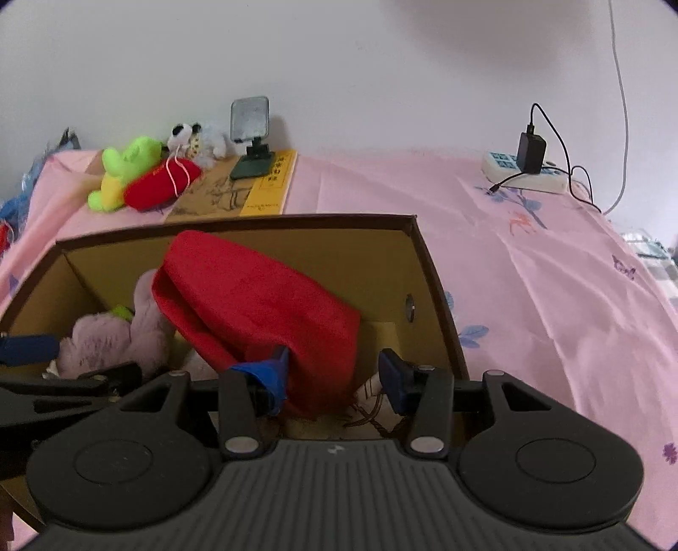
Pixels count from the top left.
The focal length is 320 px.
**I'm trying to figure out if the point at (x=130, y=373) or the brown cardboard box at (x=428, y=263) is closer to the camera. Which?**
point at (x=130, y=373)

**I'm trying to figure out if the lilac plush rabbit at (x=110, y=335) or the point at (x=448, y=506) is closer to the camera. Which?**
point at (x=448, y=506)

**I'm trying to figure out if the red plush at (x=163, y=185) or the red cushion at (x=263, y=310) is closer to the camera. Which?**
red cushion

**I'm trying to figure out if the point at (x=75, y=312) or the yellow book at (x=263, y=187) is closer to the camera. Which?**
point at (x=75, y=312)

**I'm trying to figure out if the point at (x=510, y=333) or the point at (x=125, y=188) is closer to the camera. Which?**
point at (x=510, y=333)

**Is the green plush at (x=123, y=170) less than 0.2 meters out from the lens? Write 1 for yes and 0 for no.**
0

